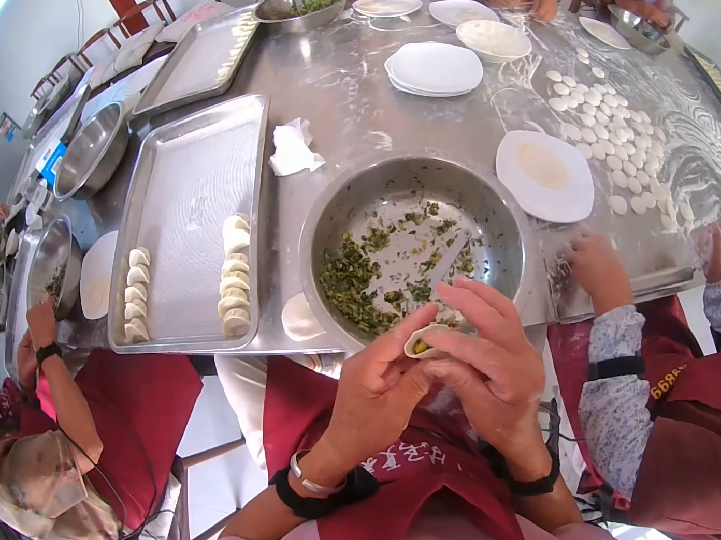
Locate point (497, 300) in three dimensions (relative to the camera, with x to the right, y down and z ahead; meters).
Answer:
(0.105, 0.024, 0.229)

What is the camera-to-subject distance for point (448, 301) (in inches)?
8.94

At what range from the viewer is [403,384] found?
0.236 meters

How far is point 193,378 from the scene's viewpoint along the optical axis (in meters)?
0.767

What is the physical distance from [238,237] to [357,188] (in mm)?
209

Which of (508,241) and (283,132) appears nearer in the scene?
(508,241)

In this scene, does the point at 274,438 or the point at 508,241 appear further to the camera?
the point at 274,438

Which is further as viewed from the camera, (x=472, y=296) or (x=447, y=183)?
(x=447, y=183)

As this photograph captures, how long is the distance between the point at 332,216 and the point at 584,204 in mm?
415

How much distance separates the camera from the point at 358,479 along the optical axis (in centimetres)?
27.5

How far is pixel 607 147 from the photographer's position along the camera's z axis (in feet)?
1.562

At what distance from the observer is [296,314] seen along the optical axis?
454mm

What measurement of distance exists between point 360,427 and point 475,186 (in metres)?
0.345

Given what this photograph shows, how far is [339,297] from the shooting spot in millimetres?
402

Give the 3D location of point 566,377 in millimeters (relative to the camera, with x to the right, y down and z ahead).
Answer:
(375, 205, 475)

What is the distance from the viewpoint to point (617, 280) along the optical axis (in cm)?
30.6

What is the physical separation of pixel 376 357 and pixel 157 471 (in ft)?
2.286

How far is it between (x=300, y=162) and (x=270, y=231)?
13.1 centimetres

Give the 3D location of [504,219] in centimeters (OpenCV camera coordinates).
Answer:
(19.1, -6.7, 39.0)

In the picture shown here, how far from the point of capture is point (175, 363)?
71.1cm

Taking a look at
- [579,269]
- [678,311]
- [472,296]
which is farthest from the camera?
[678,311]

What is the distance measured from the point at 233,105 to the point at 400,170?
0.397 meters

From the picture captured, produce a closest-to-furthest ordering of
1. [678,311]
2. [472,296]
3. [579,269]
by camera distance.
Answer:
[472,296] < [579,269] < [678,311]
